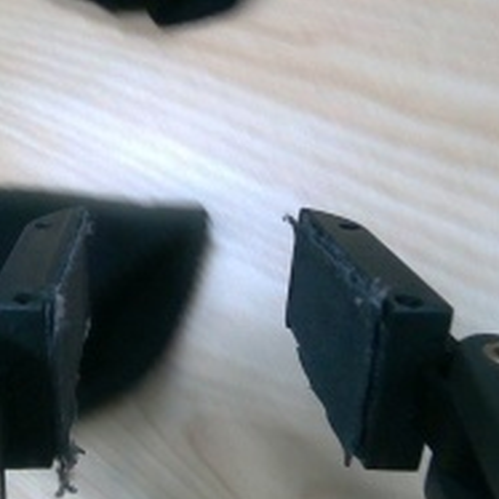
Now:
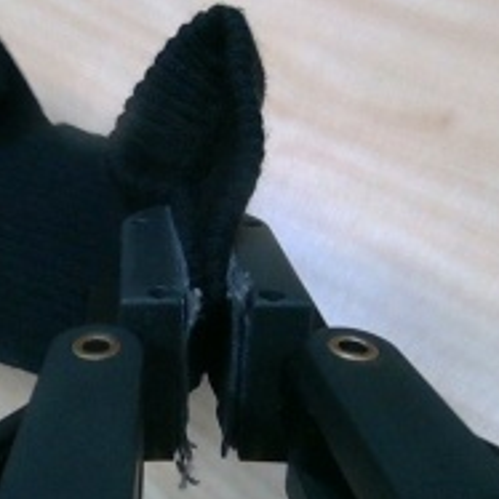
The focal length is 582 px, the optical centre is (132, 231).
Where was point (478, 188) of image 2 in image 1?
out of view
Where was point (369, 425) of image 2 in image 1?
on the gripper
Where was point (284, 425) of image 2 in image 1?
on the gripper
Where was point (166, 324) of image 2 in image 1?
on the gripper
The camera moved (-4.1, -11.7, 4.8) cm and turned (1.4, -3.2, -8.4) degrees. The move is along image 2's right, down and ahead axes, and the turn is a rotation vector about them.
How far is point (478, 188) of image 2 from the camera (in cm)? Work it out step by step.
Match in image 1: out of view, so can't triangulate
Depth by eye ≈ 19.9 cm
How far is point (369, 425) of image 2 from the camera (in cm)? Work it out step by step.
Match in image 1: it moves with the camera, so can't triangulate
Depth by eye ≈ 5.7 cm
